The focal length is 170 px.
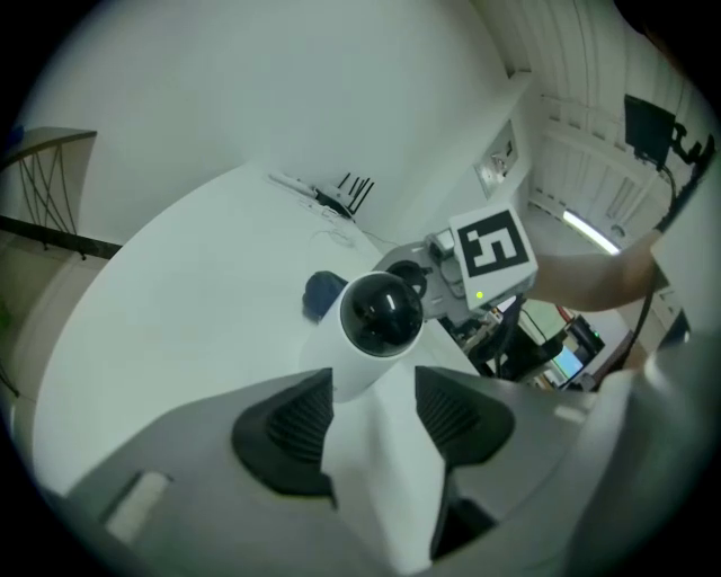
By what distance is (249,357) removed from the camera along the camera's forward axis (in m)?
0.120

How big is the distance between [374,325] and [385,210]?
120.2 centimetres

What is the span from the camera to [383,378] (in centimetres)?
18.5

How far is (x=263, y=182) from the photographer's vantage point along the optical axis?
522mm

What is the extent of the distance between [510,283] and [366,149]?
1064 millimetres

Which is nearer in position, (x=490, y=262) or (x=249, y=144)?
(x=490, y=262)

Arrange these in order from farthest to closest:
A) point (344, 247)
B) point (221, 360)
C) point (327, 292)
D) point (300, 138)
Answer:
point (300, 138)
point (344, 247)
point (327, 292)
point (221, 360)

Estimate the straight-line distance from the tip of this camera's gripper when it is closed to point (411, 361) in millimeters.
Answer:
156

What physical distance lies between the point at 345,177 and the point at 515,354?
5.236 ft

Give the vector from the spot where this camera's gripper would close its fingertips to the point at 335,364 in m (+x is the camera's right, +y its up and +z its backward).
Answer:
(-0.032, -0.005, -0.006)

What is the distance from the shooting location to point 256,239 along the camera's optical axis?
25.2cm

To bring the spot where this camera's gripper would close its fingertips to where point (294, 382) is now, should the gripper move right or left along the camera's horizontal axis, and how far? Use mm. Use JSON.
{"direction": "left", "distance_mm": 43}

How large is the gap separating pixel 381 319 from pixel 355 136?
105.5cm

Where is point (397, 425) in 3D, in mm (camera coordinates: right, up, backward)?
(30, -141, -140)

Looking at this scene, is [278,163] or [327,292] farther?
[278,163]

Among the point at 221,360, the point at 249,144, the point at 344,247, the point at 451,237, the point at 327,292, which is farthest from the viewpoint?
the point at 249,144

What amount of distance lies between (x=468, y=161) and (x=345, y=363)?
1397 millimetres

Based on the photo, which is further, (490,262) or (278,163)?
(278,163)

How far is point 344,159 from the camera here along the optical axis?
2.672 feet

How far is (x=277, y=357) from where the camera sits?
137 millimetres

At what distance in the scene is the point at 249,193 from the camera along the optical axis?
375 mm

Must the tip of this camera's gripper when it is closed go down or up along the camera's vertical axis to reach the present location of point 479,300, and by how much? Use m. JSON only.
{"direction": "up", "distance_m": 0.042}

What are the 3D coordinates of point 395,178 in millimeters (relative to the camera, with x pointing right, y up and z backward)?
(190, 716, -1012)

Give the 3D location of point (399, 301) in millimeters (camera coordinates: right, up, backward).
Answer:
(20, -10, -105)

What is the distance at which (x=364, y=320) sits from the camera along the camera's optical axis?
0.104 m

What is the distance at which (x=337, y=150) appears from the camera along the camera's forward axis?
2.511 feet
